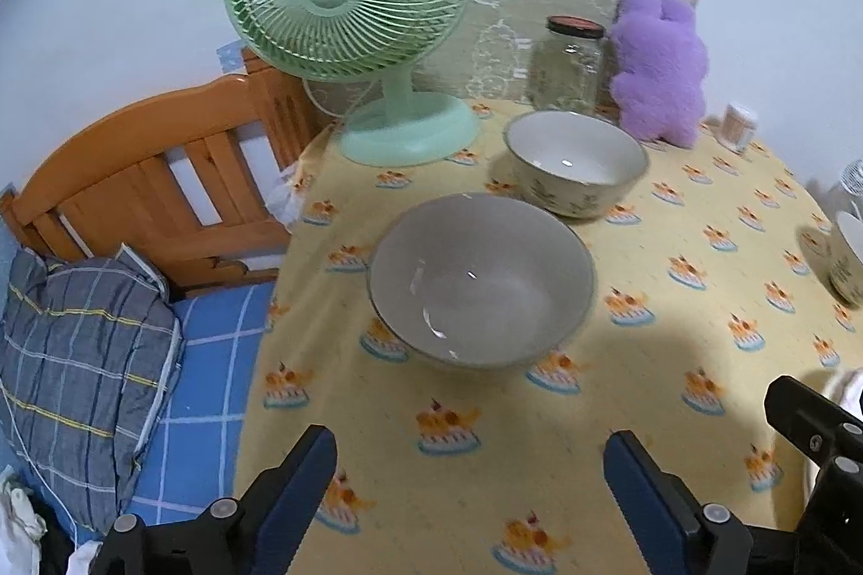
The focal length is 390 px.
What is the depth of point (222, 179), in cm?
53.0
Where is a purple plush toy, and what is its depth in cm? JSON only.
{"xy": [660, 64], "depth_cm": 35.8}
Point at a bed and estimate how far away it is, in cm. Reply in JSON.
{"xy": [210, 348], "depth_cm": 60.4}
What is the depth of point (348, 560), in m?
0.189
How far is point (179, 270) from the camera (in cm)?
69.2
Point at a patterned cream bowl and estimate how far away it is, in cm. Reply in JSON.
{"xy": [575, 160], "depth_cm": 34.2}
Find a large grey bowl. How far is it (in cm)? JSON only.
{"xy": [481, 279], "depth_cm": 26.3}
